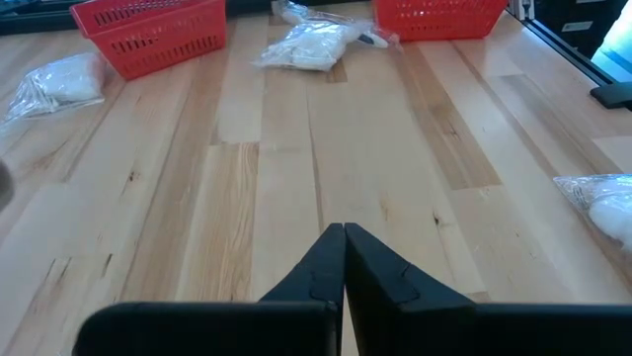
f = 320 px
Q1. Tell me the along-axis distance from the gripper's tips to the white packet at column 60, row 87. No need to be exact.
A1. About 24 centimetres along the axis.

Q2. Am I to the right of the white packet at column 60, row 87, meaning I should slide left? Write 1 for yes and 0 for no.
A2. 1

